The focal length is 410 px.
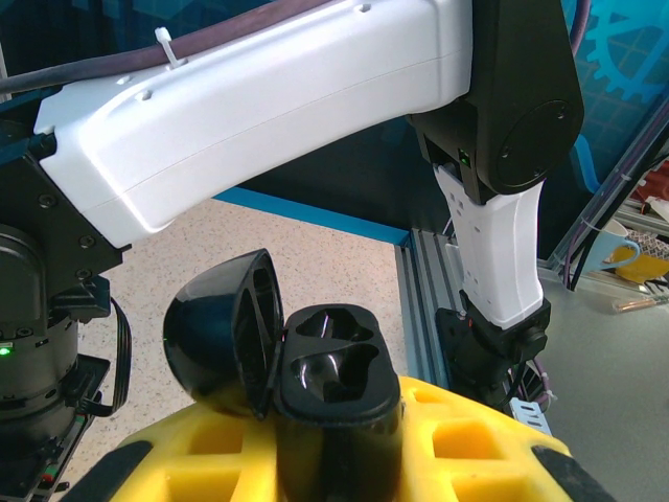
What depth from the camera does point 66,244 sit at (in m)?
0.161

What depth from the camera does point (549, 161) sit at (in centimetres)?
23.2

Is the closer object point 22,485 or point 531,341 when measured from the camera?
point 22,485

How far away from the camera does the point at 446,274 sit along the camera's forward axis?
673 millimetres

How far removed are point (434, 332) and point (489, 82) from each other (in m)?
0.425

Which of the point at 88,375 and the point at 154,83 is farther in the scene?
the point at 88,375

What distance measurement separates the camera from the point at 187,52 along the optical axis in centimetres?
16.3

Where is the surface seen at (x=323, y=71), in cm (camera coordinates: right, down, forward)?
(-0.5, -7.4, 16.8)

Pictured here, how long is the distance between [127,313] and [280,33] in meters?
0.389

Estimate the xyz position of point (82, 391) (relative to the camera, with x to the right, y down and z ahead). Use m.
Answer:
(-0.156, 0.087, 0.249)

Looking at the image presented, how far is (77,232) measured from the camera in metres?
0.161

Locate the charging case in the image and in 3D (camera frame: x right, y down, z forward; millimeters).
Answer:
(335,365), at (0, 21, 73)

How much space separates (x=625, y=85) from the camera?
1.969 feet

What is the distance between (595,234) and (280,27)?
729 mm

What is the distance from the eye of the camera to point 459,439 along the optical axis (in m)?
0.067

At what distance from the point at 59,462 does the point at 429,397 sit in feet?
0.903

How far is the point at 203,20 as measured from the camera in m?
0.582
